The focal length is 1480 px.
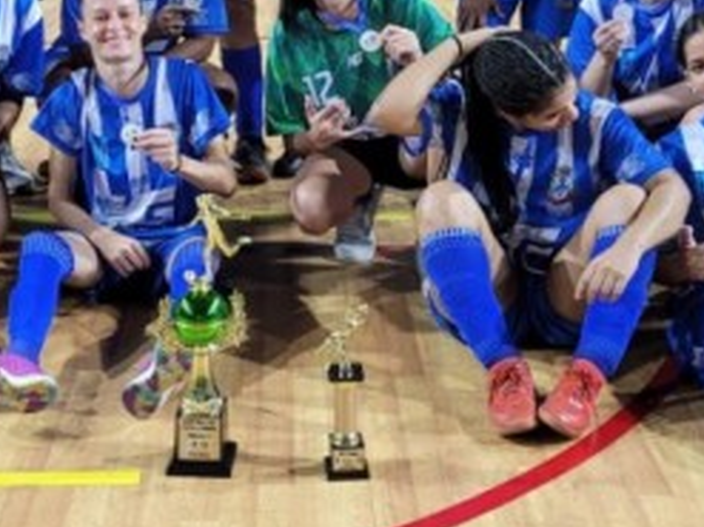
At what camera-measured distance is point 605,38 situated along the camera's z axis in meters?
3.86

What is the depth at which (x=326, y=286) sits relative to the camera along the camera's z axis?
4.10 metres

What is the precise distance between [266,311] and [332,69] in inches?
28.2

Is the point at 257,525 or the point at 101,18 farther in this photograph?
the point at 101,18

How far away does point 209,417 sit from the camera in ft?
9.65

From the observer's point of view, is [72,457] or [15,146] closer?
[72,457]

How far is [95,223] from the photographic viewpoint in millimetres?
3665

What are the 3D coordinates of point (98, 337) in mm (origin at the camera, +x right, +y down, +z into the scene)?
(-632, 182, 3713)

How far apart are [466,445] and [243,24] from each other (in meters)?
2.45

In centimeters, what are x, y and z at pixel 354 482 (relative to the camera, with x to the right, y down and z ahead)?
(1, 43, 294)

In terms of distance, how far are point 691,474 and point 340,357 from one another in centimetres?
75

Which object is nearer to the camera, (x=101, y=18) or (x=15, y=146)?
(x=101, y=18)

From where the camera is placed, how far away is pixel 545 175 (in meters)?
3.42

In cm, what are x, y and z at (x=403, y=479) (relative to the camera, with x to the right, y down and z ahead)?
(10, 42, 295)

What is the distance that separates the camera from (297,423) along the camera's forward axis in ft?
10.6

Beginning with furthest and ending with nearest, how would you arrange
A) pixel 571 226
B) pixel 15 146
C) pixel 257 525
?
1. pixel 15 146
2. pixel 571 226
3. pixel 257 525

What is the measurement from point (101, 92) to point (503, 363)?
1.27 meters

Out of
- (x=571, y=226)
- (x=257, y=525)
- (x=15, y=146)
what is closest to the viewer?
(x=257, y=525)

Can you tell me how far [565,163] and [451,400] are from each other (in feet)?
1.97

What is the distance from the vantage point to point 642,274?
319 centimetres

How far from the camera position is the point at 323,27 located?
13.4 feet

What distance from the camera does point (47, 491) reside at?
2900 millimetres

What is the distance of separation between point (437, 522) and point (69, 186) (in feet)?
4.81
